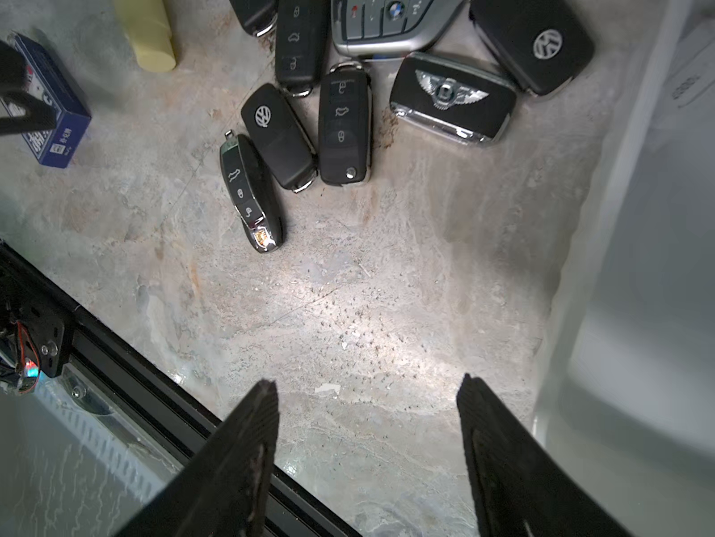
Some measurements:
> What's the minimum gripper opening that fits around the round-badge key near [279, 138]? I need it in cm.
around 3.7 centimetres
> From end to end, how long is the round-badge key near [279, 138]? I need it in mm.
around 73 millimetres
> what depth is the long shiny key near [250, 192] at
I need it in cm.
around 21.5 centimetres
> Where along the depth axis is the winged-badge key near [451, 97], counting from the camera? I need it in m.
around 0.175 metres
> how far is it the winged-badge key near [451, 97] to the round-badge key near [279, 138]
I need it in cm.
around 11.5 centimetres
